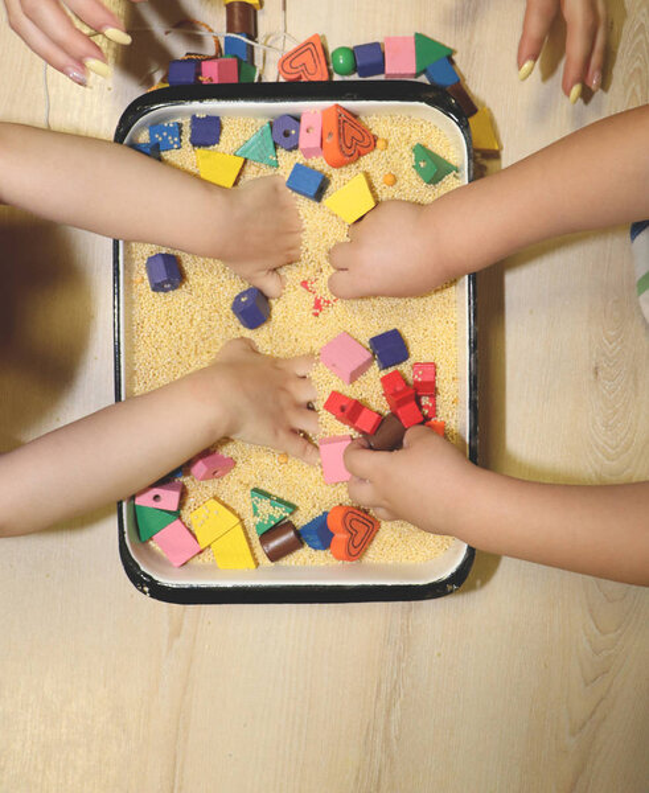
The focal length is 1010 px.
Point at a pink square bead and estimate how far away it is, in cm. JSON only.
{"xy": [346, 357], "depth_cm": 74.6}
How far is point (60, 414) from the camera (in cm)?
80.5
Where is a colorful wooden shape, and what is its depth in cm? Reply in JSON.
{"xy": [344, 136], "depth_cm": 73.8}
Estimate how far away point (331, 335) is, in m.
0.769
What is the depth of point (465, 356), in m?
0.736
